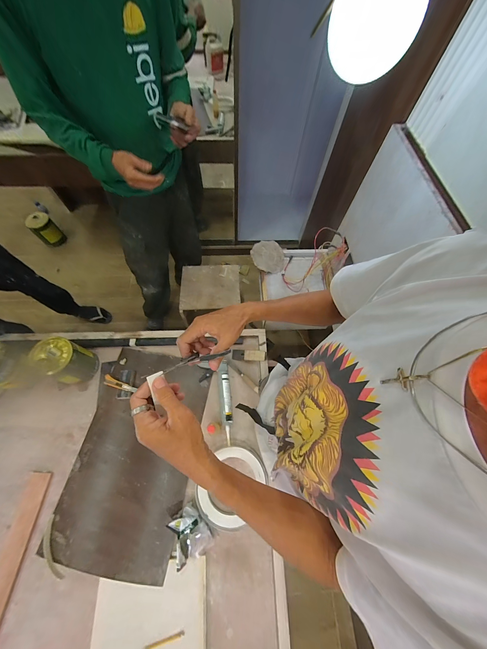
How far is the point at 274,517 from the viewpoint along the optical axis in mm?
291

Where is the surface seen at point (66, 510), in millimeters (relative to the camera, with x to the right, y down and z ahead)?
(-679, 711, 858)

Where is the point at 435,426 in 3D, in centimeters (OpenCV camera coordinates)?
(14.5, 7.7, 16.9)

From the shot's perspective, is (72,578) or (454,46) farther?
(72,578)

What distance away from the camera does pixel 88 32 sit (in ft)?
1.847

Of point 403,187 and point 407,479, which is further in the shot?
point 403,187

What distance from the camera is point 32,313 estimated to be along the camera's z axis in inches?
53.71

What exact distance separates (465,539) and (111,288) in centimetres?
194.4

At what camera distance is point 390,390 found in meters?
0.209

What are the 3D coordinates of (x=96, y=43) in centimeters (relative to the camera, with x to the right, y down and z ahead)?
(-38.3, -73.2, 58.4)

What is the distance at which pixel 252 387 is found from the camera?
41.28 inches

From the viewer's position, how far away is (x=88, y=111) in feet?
2.240

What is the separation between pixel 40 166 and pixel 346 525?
1910mm

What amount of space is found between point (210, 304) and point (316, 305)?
893mm

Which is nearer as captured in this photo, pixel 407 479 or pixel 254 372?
pixel 407 479

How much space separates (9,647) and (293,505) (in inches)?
47.13

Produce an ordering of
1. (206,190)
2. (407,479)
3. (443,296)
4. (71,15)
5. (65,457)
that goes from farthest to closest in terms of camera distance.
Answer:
(206,190), (65,457), (71,15), (443,296), (407,479)

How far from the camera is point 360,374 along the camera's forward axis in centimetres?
24.5

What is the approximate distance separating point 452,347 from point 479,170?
23.96 inches

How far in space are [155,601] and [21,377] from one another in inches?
38.85

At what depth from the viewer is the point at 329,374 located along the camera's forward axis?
288 mm

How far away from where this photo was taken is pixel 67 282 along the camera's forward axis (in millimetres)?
1645

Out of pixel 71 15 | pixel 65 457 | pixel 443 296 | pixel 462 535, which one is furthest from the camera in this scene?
pixel 65 457
